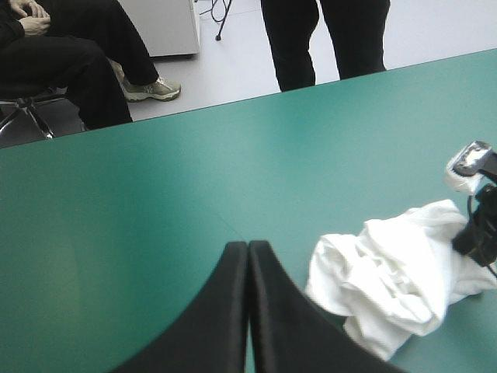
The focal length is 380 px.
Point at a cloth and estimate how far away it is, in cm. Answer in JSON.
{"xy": [392, 277], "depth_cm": 41.1}
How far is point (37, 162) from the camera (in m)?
0.671
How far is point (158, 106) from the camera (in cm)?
192.2
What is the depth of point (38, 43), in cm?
129.3
